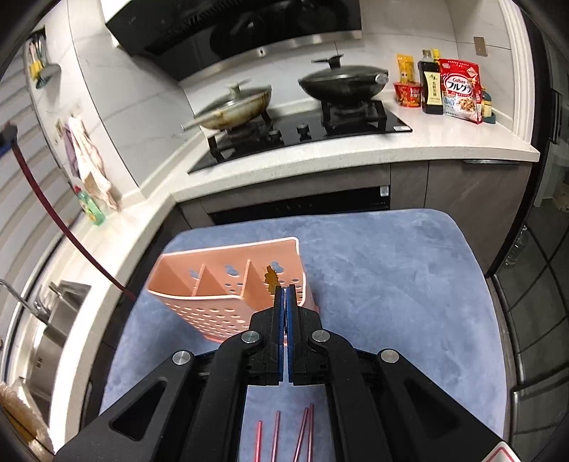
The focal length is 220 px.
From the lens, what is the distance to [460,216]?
591mm

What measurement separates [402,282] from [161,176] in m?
0.874

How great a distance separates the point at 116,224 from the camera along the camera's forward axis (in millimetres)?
643

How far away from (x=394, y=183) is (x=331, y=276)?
38.2 centimetres

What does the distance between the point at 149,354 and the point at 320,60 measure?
0.865 m

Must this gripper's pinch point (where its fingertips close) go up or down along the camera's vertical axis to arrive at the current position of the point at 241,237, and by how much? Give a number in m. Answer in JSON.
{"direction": "up", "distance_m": 0.040}

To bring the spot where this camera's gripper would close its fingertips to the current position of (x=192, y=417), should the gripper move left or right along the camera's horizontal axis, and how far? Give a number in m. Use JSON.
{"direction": "left", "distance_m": 0.032}

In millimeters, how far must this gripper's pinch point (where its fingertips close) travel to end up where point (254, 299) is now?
111

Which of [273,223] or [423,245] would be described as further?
[273,223]

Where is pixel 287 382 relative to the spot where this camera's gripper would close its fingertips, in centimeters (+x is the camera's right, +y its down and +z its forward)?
(0.0, 15.0, 11.4)

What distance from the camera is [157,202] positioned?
0.633 metres

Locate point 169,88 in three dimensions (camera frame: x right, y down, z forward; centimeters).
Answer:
(-56.1, -72.4, 76.7)

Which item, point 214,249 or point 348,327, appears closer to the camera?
point 214,249

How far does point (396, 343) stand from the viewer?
24.0 cm

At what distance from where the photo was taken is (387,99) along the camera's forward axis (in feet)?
2.672

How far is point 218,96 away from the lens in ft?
2.990

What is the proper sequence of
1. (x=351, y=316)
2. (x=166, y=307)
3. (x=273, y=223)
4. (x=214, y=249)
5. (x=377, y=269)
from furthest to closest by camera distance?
(x=273, y=223), (x=166, y=307), (x=377, y=269), (x=351, y=316), (x=214, y=249)

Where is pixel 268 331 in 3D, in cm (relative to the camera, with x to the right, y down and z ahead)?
(-0.7, 3.8, 8.5)

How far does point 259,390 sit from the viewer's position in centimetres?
24.2

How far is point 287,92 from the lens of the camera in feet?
2.904

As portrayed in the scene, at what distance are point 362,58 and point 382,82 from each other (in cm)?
64.7

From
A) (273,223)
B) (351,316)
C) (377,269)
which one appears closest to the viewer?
(351,316)

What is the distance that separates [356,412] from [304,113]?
3.306 ft

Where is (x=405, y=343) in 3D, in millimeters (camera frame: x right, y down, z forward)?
(158, 138, 236)

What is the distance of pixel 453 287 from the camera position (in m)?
0.260

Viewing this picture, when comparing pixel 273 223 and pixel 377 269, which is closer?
pixel 377 269

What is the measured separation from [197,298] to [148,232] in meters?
0.471
